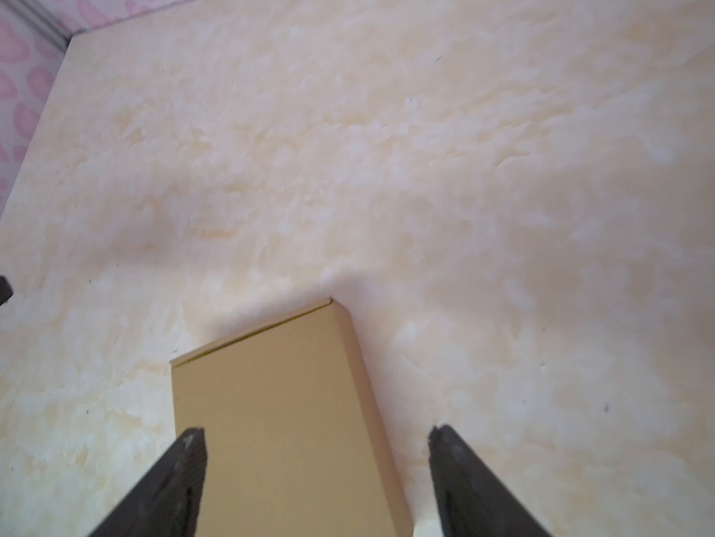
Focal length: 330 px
Tell the distance of the fingers tips to the box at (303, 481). Round it. Answer: The fingertips are 6 inches from the box.
